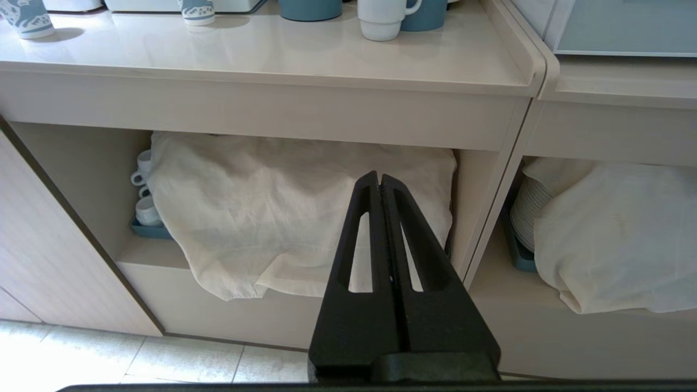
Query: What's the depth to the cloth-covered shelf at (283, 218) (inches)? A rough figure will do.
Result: ~31 in
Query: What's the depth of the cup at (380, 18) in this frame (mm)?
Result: ~531 mm
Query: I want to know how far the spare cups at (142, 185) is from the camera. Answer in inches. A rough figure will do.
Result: ~36 in
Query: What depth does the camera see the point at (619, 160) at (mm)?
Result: ~503 mm
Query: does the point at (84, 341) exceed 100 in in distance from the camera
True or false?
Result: false
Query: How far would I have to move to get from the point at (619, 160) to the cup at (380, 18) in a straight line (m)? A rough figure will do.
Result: ~0.40 m
